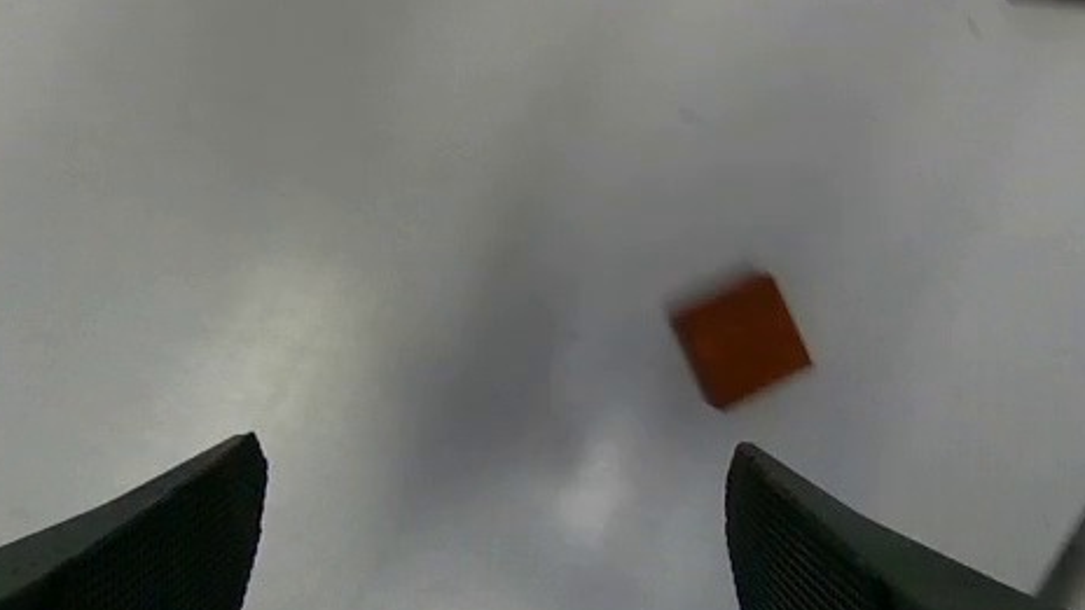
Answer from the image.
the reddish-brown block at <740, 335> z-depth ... 253 mm
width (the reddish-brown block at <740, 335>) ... 30 mm
